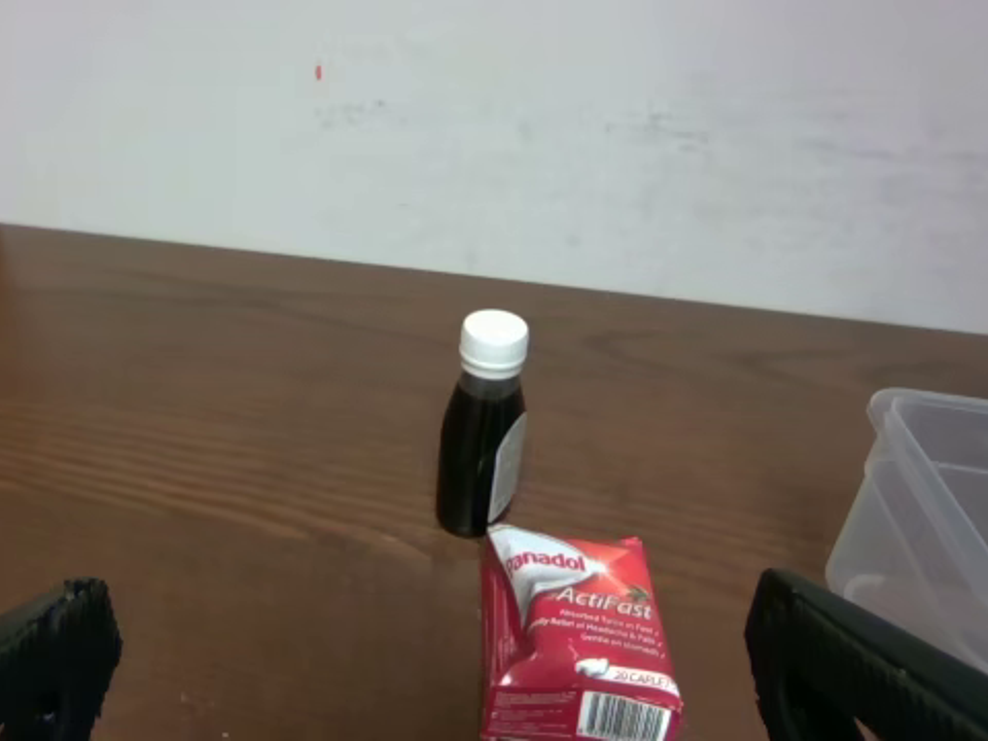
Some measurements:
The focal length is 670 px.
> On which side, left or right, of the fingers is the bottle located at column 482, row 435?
Right
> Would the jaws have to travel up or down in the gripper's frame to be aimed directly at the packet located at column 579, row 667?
Down
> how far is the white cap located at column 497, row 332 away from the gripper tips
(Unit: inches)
Roughly 8.2 in
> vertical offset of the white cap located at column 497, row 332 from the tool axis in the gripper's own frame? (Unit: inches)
1.6 in down
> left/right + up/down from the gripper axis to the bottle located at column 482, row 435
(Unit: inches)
1.2 in right, 3.6 in down
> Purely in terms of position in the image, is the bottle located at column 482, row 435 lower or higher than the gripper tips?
Higher
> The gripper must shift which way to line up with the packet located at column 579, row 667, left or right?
Right
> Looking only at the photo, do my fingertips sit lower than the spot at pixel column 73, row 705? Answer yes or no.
No
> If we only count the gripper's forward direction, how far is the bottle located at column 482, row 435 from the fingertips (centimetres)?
Roughly 19.6 cm
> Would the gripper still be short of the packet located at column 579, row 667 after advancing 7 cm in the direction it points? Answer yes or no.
Yes
